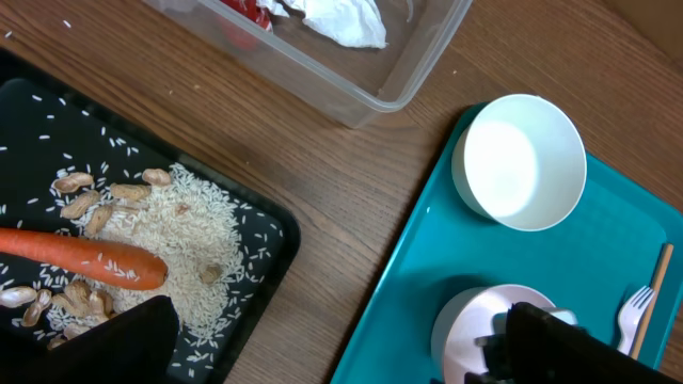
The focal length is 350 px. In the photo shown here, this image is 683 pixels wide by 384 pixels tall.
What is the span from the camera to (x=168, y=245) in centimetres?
27.4

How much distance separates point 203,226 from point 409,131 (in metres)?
0.204

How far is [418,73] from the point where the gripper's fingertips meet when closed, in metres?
0.184

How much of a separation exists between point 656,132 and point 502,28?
0.725 ft

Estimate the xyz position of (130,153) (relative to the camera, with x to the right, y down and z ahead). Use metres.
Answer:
(-0.173, -0.033, 0.279)

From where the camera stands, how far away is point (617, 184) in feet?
1.200

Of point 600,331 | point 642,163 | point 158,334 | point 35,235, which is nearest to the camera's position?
point 158,334

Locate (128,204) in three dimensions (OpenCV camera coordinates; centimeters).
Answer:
(-17.1, 0.9, 27.4)

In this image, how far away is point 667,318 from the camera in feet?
1.181

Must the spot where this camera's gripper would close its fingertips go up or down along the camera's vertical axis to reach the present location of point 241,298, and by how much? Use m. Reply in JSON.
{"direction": "down", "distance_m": 0.053}

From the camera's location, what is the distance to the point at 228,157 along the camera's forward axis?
29.8 centimetres

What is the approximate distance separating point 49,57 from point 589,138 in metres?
0.518

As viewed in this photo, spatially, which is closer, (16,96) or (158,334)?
(158,334)

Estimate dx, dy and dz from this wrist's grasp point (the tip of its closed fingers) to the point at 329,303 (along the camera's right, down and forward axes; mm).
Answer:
(-11, 63, 210)

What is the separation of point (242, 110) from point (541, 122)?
0.908ft

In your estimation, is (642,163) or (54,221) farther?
(642,163)

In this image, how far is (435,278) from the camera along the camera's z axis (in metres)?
0.326

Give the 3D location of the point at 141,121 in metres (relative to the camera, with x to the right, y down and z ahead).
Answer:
(-0.168, -0.060, 0.287)

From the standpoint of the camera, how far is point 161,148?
28.3 cm

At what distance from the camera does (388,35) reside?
1.102 feet

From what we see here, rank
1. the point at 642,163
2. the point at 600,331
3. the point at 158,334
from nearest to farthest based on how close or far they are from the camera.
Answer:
the point at 158,334 < the point at 600,331 < the point at 642,163

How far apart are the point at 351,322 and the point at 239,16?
0.255 metres

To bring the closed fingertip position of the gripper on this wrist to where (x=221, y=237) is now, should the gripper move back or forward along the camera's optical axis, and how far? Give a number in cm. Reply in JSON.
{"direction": "forward", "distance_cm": 19.0}

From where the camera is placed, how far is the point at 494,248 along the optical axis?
34.0 cm

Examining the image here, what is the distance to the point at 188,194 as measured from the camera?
0.927 ft

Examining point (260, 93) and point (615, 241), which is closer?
point (260, 93)

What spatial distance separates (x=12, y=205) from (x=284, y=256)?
21.0cm
